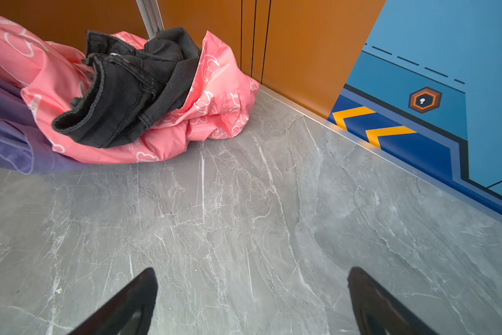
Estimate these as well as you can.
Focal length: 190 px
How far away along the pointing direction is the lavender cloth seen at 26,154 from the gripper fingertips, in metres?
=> About 0.151 metres.
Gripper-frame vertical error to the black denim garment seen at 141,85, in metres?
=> 0.062 metres up.
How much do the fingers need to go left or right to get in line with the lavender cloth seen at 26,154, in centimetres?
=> 26.5 centimetres to the left.
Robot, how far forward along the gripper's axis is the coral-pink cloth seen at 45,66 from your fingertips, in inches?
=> About 7.1 inches.
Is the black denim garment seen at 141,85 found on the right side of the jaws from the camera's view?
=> No.
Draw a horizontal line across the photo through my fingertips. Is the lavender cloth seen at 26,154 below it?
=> No.
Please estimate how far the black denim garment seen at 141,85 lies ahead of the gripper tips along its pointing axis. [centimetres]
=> About 21.3 centimetres.
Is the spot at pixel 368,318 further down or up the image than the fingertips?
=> Down.
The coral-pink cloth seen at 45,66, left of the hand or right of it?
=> Left.
